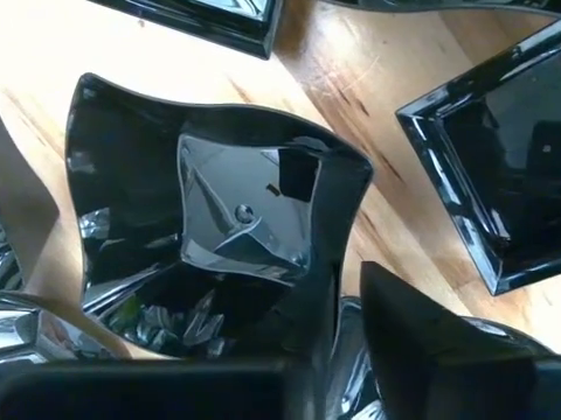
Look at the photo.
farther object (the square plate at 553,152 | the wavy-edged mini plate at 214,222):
The wavy-edged mini plate
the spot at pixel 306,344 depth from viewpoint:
6.1cm
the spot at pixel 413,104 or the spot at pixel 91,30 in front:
The spot at pixel 413,104
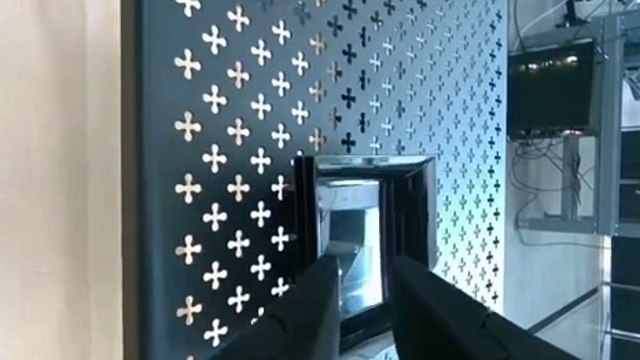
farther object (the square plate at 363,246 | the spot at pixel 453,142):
The spot at pixel 453,142
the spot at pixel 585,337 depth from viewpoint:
359.4cm
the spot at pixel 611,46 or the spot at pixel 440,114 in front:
The spot at pixel 440,114
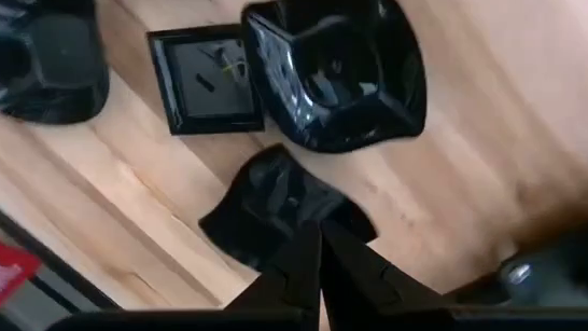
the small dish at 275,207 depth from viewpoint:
22.3cm
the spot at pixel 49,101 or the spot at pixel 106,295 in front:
The spot at pixel 49,101
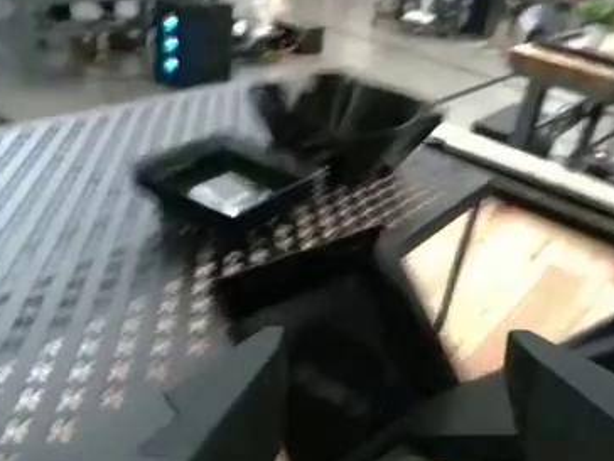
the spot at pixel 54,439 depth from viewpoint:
15.0cm
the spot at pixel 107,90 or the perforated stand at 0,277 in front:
The perforated stand at 0,277
